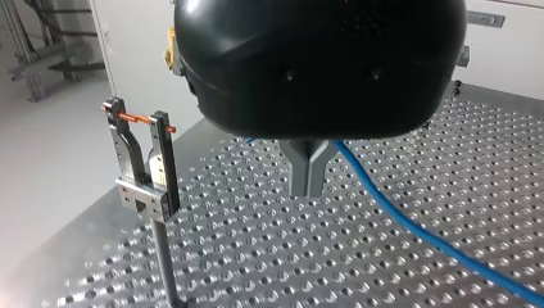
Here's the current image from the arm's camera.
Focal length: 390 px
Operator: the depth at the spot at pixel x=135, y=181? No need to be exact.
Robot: 21 cm
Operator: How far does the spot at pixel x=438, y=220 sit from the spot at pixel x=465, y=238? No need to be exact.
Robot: 3 cm
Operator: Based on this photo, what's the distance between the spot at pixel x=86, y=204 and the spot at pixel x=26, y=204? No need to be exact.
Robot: 20 cm
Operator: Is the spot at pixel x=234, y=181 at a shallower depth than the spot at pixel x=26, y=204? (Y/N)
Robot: Y
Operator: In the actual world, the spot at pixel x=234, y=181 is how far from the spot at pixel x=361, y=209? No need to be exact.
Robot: 13 cm
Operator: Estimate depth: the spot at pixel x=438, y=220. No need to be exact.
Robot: 37 cm
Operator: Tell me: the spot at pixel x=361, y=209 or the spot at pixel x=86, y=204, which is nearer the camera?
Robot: the spot at pixel x=361, y=209
